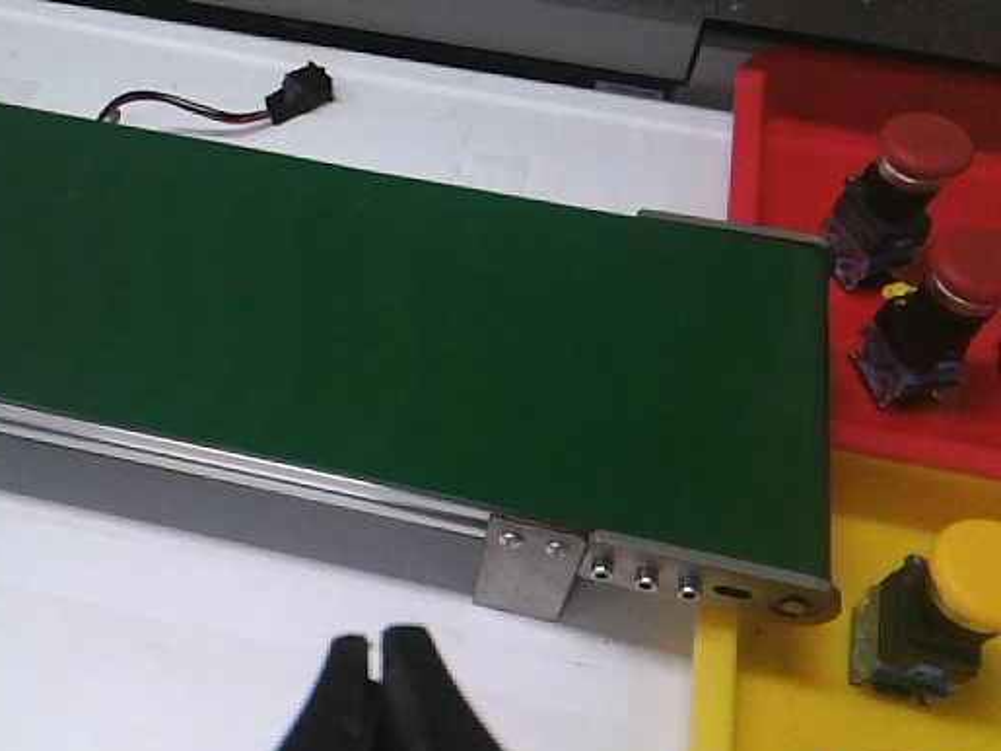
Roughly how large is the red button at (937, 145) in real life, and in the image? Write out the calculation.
True span ≈ 3.7 cm
Edges: (881, 145), (972, 145)
Apparent span = 972 - 881 = 91 px
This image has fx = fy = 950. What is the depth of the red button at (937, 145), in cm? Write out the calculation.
Depth = focal length * true span / apparent span = 950 * 3.7 / 91 = 38.6 cm
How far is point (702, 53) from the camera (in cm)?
52.7
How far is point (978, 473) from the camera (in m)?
0.370
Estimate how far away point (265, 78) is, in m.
0.554
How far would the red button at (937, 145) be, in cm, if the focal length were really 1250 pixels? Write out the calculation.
Depth = focal length * true span / apparent span = 1250 * 3.7 / 91 = 50.8 cm
